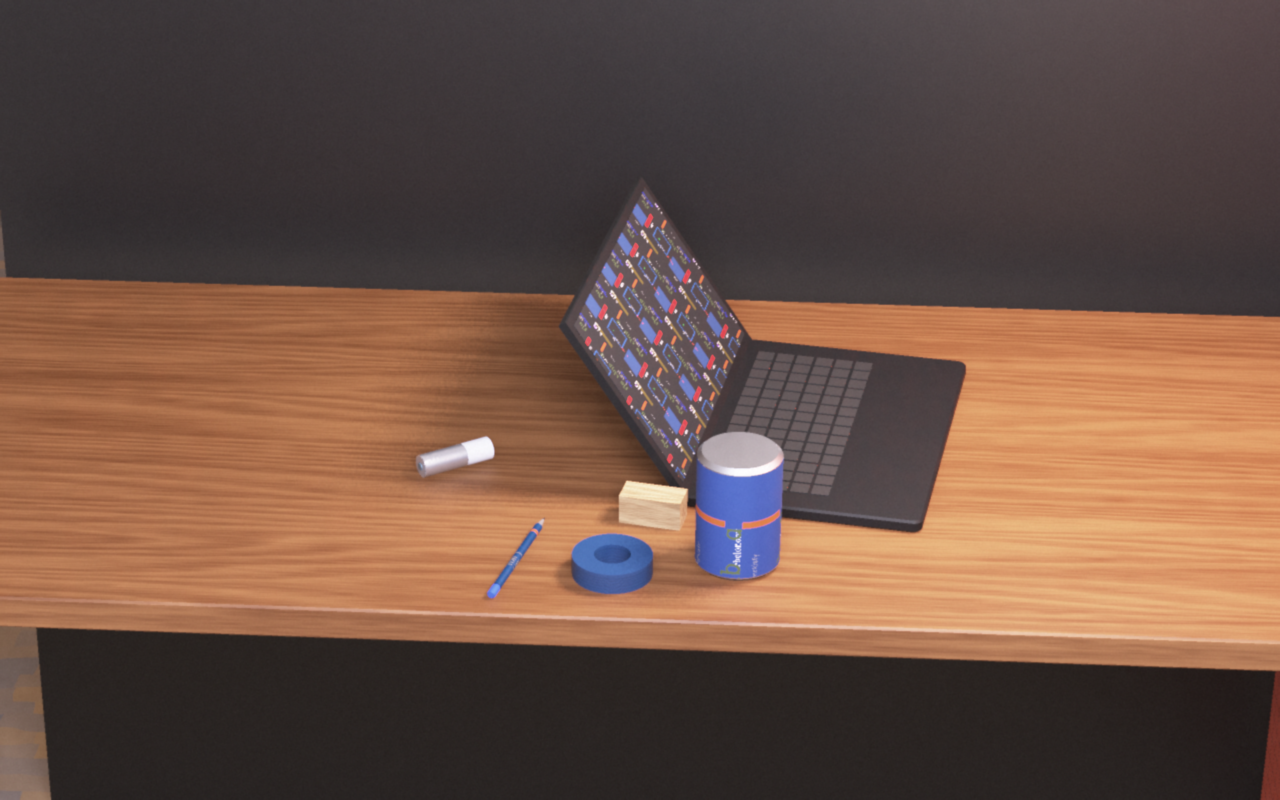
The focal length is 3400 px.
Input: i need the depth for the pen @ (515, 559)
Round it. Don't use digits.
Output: two hundred ninety-four centimetres
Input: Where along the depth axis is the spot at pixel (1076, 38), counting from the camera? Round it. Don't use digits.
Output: three hundred thirty-four centimetres
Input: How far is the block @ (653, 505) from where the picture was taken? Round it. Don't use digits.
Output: two hundred ninety-nine centimetres
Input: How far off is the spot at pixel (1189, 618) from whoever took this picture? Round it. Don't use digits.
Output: two hundred eighty-eight centimetres
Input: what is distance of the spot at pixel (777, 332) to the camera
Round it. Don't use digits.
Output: three hundred thirty-four centimetres
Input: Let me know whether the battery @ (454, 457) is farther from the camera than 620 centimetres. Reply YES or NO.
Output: NO
